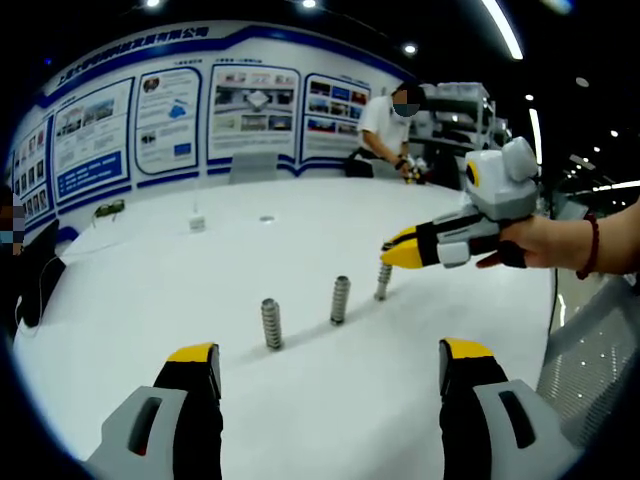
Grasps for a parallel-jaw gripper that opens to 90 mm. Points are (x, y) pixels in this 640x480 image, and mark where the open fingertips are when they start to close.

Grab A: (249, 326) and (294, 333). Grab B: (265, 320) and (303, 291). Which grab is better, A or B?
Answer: A

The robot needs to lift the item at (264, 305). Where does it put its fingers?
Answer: [[262, 341], [281, 315]]

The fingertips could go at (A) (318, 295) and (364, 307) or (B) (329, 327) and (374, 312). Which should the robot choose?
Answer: A

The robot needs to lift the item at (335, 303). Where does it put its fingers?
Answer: [[323, 306], [353, 298]]

